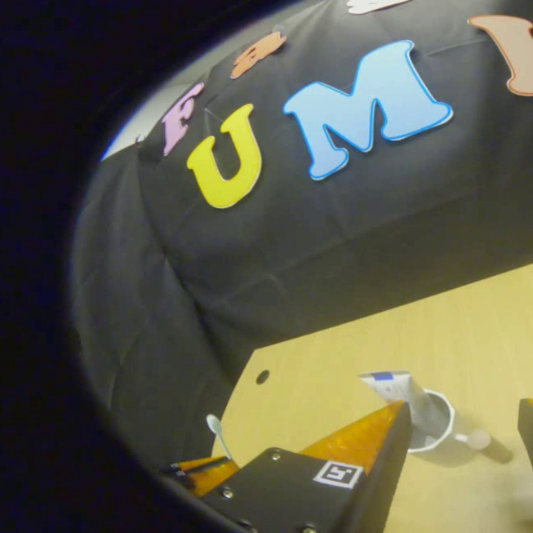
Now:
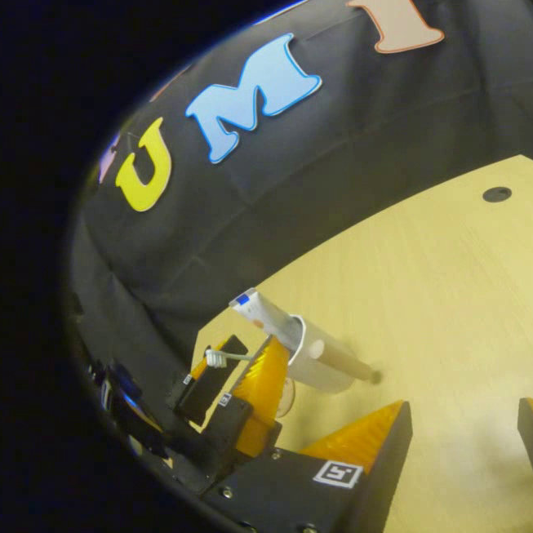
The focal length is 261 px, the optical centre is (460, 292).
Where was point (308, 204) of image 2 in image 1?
[418, 251]
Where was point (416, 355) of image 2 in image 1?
out of view
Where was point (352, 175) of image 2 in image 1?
[471, 229]
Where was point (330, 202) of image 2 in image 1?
[443, 254]
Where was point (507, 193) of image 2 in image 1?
out of view
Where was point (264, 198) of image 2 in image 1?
[367, 234]
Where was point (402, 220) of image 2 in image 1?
[527, 290]
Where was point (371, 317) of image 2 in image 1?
[503, 397]
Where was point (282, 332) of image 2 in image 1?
[423, 417]
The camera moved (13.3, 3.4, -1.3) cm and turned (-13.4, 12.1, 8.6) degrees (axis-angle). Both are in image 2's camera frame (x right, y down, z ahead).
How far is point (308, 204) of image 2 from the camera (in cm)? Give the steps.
In image 1: (418, 251)
Lens distortion: too large to triangulate
Estimated depth: about 53.3 cm
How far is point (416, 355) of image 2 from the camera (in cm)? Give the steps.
In image 1: out of view, so can't triangulate
Estimated depth: about 30.7 cm
